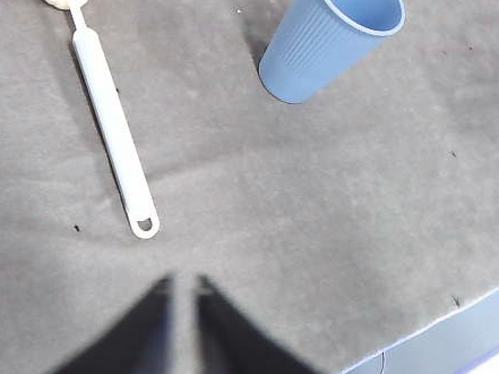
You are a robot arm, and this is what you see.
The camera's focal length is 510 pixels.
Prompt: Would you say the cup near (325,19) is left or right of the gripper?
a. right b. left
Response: a

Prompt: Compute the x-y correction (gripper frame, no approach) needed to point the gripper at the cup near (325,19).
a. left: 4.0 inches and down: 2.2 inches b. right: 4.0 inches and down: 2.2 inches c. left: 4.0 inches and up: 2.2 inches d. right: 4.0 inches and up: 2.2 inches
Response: d

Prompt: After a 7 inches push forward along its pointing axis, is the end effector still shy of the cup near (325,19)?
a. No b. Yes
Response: b

